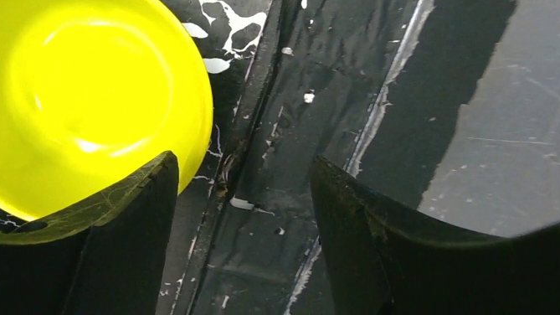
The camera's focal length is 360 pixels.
- How far away is the yellow bowl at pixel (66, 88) from the hand's fingertips, in cm? Leave out the unit.
= 10
